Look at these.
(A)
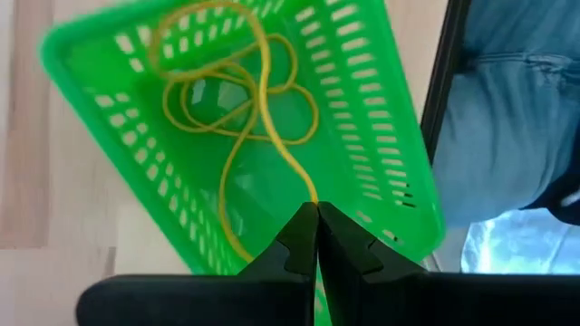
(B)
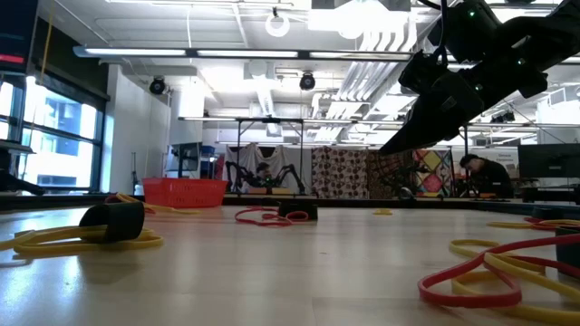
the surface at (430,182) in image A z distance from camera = 14.3 cm
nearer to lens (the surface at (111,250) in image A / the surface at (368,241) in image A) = the surface at (368,241) in image A
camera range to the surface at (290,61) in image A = 16.0 cm
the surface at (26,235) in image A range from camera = 12.8 cm
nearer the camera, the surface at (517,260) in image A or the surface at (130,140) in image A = the surface at (130,140) in image A
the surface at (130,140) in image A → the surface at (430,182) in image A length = 13.1 cm
